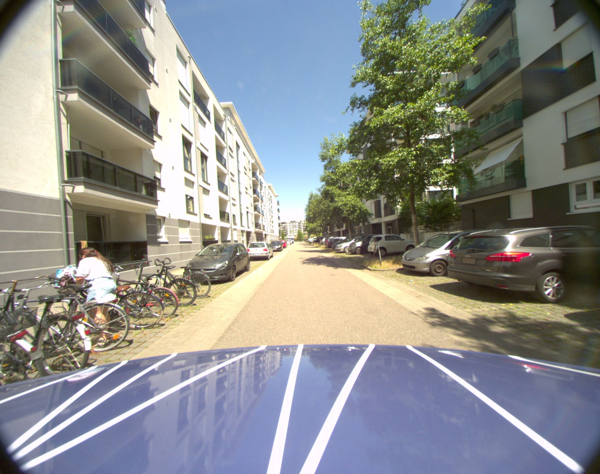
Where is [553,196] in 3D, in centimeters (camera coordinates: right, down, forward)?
(1069, -182, 891)

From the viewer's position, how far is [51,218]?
6.11m

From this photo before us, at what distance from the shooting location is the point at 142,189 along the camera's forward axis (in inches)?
385

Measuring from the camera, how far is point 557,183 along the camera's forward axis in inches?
343

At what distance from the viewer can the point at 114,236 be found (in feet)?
32.1

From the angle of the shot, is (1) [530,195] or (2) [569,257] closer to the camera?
(2) [569,257]

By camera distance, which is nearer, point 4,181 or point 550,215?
point 4,181

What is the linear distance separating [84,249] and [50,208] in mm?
1461

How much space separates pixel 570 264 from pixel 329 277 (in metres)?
6.38

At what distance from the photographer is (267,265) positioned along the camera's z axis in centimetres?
1360

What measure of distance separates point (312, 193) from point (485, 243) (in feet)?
172

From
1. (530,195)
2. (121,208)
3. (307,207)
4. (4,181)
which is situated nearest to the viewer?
(4,181)

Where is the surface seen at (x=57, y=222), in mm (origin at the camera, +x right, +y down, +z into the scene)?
(-7185, -487, 6224)

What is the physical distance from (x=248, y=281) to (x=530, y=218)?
13.4 meters

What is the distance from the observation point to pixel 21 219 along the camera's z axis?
18.0ft

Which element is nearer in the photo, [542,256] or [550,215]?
[542,256]

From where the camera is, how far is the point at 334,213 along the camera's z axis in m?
21.3

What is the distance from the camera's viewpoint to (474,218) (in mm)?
12997

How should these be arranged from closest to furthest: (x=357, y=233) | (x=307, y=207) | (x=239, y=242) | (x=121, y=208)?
(x=121, y=208) < (x=239, y=242) < (x=357, y=233) < (x=307, y=207)

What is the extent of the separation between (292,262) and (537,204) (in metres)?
13.1

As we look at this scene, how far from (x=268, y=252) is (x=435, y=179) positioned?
37.3 ft

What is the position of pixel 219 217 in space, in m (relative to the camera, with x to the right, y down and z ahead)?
(-7.40, -2.02, 19.18)

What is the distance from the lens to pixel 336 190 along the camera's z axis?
68.4ft
